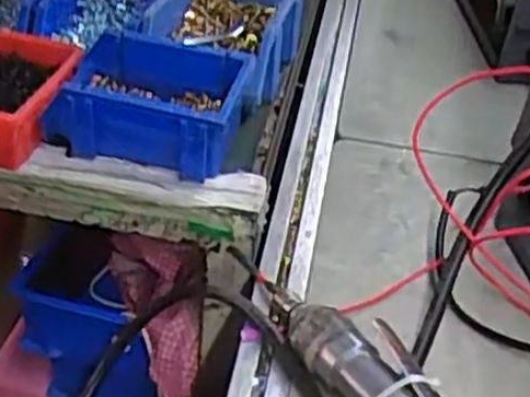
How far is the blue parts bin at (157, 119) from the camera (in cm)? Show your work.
Endpoints: (62, 85), (238, 122)
Actual size ≈ 15.5 cm
Size in the image = √((238 - 62)² + (122 - 85)²) = 180 px
Focal length ≈ 860 px
Distance from the camera = focal length · actual size / size in the image = 860 · 15.5 / 180 = 74.1 cm
